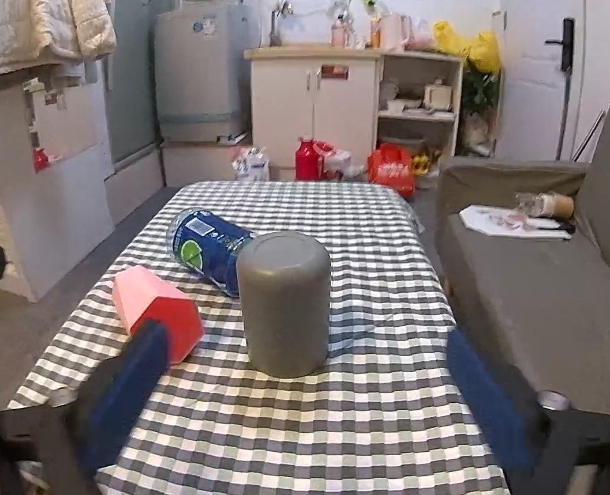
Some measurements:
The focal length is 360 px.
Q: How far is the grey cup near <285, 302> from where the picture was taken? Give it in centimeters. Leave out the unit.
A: 24.1
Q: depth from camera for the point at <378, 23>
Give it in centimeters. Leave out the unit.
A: 178.2
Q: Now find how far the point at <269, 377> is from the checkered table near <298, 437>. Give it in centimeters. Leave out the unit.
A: 6.3
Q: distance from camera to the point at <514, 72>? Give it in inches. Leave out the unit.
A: 64.0
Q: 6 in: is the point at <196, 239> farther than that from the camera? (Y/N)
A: Y
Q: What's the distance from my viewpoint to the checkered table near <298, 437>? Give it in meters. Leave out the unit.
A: 0.227
